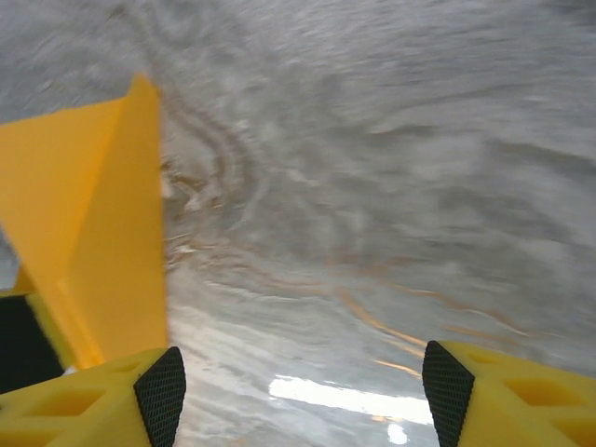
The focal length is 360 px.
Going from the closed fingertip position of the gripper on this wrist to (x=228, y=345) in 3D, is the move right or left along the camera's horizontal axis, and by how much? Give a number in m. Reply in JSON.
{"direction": "left", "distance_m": 0.033}

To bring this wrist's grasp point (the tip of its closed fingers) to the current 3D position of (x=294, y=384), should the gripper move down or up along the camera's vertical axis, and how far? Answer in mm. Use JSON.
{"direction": "down", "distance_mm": 31}

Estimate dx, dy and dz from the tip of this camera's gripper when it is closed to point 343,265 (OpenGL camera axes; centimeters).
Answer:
(1.6, 1.9, -4.6)

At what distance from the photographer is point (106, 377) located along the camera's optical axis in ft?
0.244

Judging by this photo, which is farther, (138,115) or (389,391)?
(138,115)

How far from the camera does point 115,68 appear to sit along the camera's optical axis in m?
0.187

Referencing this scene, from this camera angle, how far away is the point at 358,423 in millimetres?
139

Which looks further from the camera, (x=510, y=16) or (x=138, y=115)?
(x=138, y=115)

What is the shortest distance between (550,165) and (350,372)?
0.099 m

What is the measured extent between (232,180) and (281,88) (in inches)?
1.71

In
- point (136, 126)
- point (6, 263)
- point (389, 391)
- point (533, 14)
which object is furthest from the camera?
point (6, 263)

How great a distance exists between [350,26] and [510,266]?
0.101m

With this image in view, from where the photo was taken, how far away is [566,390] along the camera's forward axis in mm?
65

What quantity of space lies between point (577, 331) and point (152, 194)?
0.565 feet

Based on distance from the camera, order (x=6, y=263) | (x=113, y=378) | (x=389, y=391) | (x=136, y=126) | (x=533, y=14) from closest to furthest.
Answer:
1. (x=113, y=378)
2. (x=533, y=14)
3. (x=389, y=391)
4. (x=136, y=126)
5. (x=6, y=263)

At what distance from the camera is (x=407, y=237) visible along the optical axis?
0.129m

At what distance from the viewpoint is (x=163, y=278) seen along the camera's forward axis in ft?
0.581

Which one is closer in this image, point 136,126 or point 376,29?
point 376,29

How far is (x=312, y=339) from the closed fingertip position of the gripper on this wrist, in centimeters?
5.4

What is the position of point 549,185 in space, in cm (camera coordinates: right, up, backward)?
(7.7, 1.2, -11.0)

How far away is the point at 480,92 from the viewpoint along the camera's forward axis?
0.117m

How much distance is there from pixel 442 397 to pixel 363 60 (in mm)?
112

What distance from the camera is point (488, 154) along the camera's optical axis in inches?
4.59

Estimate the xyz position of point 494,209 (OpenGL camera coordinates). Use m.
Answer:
(0.063, 0.005, -0.117)

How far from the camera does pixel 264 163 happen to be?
0.152m

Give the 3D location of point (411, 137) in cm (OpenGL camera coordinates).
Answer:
(3.9, 3.0, -12.7)

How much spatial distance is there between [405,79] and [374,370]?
0.106 m
